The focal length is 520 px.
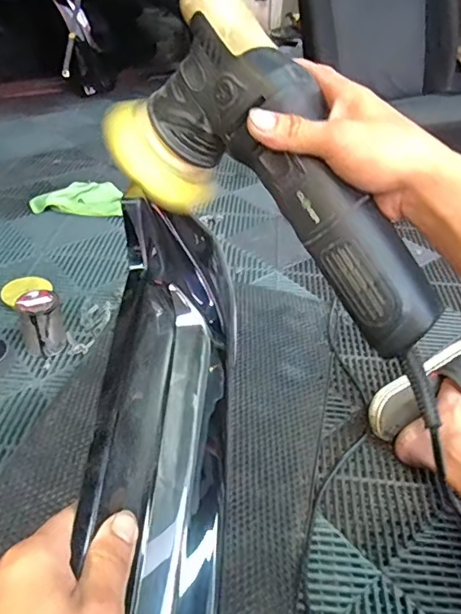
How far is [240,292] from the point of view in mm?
1120

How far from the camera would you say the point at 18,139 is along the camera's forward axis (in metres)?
1.772

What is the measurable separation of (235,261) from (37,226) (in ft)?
1.686

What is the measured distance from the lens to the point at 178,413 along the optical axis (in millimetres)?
372

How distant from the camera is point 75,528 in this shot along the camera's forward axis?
265 millimetres

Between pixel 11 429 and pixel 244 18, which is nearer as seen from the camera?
pixel 244 18

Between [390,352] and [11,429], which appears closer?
[390,352]

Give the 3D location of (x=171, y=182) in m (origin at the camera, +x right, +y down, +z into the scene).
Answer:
(-0.049, -0.104, 0.439)

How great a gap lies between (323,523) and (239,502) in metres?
0.119

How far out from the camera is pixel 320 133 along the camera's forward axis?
0.341 meters

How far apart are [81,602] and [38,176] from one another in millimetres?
1487

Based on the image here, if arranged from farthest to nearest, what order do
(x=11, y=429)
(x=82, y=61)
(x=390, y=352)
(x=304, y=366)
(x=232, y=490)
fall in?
(x=82, y=61) → (x=304, y=366) → (x=11, y=429) → (x=232, y=490) → (x=390, y=352)

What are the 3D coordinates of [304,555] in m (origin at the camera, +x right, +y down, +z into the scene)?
(0.097, 0.325, 0.680)

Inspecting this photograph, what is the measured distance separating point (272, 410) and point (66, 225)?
0.760 meters

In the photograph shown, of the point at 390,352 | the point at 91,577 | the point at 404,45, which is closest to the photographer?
the point at 91,577

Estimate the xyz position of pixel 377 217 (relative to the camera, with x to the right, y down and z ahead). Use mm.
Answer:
(103, -63, 369)

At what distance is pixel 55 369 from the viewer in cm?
93.1

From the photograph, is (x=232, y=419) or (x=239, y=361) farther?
(x=239, y=361)

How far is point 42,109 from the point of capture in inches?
81.83

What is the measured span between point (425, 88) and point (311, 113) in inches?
61.50

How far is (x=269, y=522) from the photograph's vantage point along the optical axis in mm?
708

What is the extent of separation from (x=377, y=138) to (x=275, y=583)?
54.3 cm

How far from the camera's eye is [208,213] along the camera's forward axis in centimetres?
139.3
